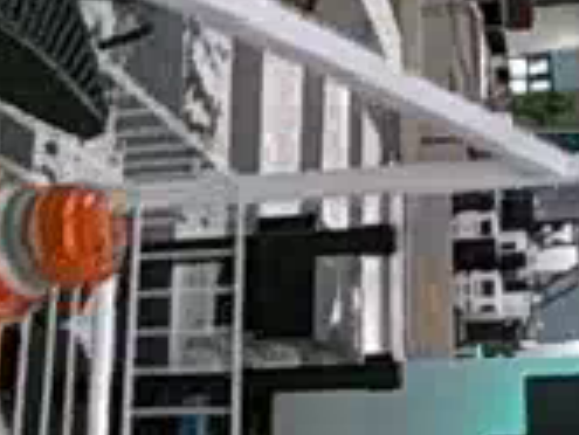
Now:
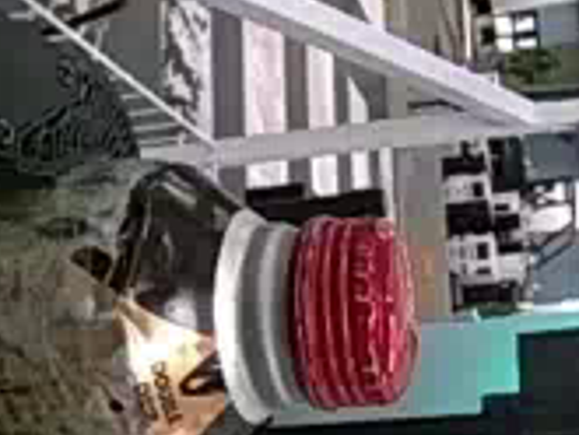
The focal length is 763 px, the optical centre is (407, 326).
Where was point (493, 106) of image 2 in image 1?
[524, 157]
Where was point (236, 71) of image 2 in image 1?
[255, 100]
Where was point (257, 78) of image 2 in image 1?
[275, 108]
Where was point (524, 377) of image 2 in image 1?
[531, 421]
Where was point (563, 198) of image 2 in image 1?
[570, 239]
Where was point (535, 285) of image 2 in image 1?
[538, 324]
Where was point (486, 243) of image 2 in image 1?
[491, 281]
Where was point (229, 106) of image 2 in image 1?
[246, 134]
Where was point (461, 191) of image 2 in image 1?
[469, 228]
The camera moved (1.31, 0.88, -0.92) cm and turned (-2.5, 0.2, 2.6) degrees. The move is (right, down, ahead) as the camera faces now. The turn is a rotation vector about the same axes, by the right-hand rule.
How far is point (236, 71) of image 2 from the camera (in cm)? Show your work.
Match in image 1: (255, 100)
Lens distortion: small
Corrected for the turn = (255, 100) rotated by (2.5, -0.2, -2.6) degrees = (239, 70)
Parallax in x = 239 - 236 = 3 px, too small to triangulate
Estimated depth: about 329.9 cm
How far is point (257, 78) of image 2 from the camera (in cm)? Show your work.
Match in image 1: (275, 108)
Lens distortion: small
Corrected for the turn = (275, 108) rotated by (2.5, -0.2, -2.6) degrees = (260, 78)
Parallax in x = 260 - 257 = 3 px, too small to triangulate
Estimated depth: about 354.4 cm
